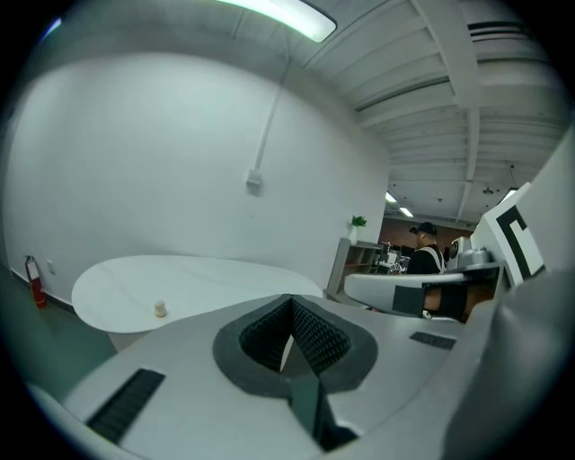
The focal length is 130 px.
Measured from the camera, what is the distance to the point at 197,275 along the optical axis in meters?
0.569

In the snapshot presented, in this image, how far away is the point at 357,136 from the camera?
1.250 metres

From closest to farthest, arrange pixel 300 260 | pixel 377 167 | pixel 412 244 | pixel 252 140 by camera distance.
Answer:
1. pixel 252 140
2. pixel 300 260
3. pixel 377 167
4. pixel 412 244

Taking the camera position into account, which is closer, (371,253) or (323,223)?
(323,223)

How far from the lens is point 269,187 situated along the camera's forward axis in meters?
0.910

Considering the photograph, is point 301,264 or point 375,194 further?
point 375,194

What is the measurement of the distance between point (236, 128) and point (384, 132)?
188.9 cm

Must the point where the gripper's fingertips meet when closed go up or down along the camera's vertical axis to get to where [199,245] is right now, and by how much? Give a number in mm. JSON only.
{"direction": "down", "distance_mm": 54}

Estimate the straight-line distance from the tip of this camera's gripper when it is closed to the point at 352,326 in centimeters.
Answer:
5.7

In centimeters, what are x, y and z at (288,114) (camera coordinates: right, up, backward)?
(0.0, 87.9, -85.7)

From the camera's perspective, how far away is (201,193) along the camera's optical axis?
71.4 cm

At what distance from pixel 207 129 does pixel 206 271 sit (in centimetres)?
83.7

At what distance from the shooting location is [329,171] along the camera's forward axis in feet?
3.728

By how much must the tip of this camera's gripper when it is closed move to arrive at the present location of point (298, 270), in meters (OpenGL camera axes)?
(0.080, -0.323, -1.059)

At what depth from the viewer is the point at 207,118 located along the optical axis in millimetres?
622

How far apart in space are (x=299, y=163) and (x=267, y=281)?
86.6 centimetres

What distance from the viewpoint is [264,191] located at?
0.901 m

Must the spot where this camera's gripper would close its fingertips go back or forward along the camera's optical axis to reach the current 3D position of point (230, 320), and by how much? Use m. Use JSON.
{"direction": "back", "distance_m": 0.044}

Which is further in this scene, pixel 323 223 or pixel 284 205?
pixel 323 223

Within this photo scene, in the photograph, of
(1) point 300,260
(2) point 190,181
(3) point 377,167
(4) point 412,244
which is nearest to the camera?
(2) point 190,181

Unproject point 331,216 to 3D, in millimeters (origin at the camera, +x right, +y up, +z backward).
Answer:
(399, 111, -1240)

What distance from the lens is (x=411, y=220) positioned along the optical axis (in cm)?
435.9

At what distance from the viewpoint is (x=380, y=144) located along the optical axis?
150.9 centimetres

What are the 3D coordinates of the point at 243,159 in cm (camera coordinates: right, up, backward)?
(-29.5, 44.7, -79.0)

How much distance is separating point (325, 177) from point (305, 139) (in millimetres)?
365

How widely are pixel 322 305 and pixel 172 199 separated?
0.916 meters

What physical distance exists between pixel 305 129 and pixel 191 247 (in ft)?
3.927
